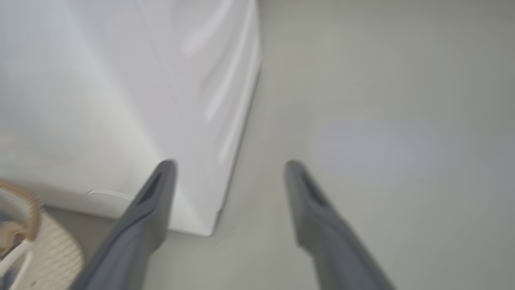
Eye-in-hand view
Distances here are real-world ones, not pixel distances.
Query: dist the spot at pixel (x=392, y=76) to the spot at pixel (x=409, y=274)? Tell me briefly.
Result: It's about 369 millimeters.
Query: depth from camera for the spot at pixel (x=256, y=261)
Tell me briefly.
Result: Close to 382 millimeters.
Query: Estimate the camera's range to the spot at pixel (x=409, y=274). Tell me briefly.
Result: The depth is 360 millimeters.
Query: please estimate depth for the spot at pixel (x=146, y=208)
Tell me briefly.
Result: 75 millimeters.
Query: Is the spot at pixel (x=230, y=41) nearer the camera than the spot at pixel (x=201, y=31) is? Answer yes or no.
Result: no
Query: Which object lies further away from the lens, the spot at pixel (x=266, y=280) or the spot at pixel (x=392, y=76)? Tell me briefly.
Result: The spot at pixel (x=392, y=76) lies farther out.
